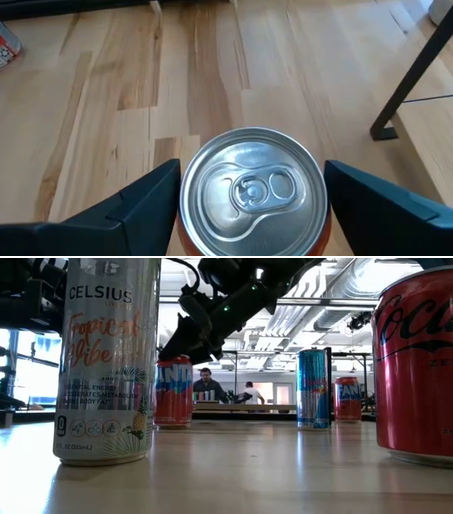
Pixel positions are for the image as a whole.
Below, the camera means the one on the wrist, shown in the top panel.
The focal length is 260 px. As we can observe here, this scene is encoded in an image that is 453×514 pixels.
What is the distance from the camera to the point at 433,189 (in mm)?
163

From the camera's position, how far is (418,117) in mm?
186

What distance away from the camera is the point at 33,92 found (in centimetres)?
29.7

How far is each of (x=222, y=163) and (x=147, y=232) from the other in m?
0.040

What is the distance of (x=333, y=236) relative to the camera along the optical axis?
7.59 inches

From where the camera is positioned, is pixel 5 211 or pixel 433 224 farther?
pixel 5 211

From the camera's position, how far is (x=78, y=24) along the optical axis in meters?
0.353

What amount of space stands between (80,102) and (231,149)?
0.798ft

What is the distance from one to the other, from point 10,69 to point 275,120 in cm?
32.7

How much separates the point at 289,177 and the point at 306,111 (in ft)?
0.539

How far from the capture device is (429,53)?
147 millimetres

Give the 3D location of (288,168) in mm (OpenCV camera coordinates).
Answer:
(25, 16, 99)

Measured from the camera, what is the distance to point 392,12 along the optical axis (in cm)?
30.7

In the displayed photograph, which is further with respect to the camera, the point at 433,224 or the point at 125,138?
the point at 125,138

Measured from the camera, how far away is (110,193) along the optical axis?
0.227 m

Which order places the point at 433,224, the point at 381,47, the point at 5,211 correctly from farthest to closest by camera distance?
the point at 381,47, the point at 5,211, the point at 433,224

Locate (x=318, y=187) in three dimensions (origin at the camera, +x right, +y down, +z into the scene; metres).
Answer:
(0.035, 0.022, 0.094)
